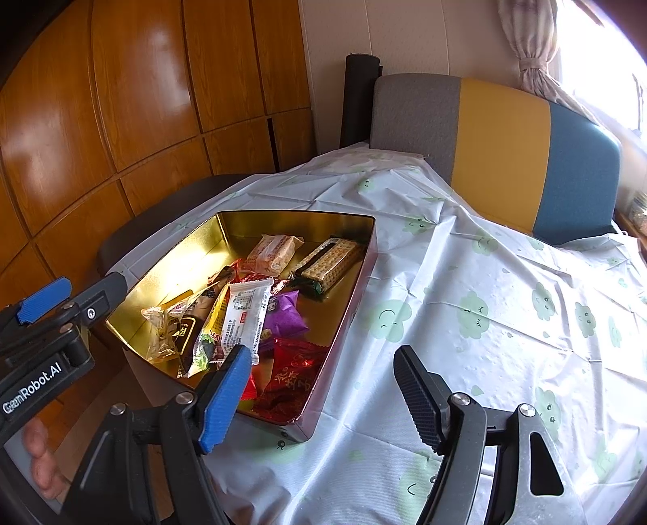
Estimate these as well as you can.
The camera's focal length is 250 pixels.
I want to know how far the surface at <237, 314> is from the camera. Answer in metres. 0.221 m
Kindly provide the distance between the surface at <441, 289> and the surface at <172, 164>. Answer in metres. 0.966 m
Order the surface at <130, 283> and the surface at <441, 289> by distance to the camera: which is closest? The surface at <441, 289>
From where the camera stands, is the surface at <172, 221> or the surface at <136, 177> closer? The surface at <172, 221>
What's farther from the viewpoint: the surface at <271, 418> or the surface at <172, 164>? The surface at <172, 164>
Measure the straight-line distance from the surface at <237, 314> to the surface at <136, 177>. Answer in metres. 0.815 m
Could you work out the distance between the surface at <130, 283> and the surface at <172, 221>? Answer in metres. 0.251 m
